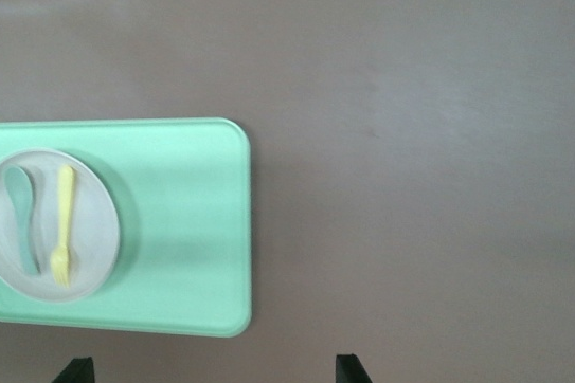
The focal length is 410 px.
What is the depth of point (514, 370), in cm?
47.2
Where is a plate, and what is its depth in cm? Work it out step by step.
Location: (95, 228)
Edge pixels: (47, 149), (47, 301)
Span in the image = 301 − 149 = 152 px
True span ≈ 19.6 cm
Distance = focal length × true span ÷ span in the image = 410 × 19.6 ÷ 152 = 52.9 cm
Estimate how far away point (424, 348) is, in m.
0.484
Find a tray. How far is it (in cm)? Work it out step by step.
Location: (175, 175)
Edge pixels: (105, 121), (105, 328)
Span in the image = 328 − 121 = 207 px
True span ≈ 27.1 cm
Distance = focal length × true span ÷ span in the image = 410 × 27.1 ÷ 207 = 53.7 cm
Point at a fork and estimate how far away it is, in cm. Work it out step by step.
Location: (60, 259)
Edge pixels: (59, 283), (65, 164)
Span in the image = √((65 − 59)² + (283 − 164)²) = 119 px
True span ≈ 15.6 cm
Distance = focal length × true span ÷ span in the image = 410 × 15.6 ÷ 119 = 53.7 cm
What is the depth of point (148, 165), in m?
0.498
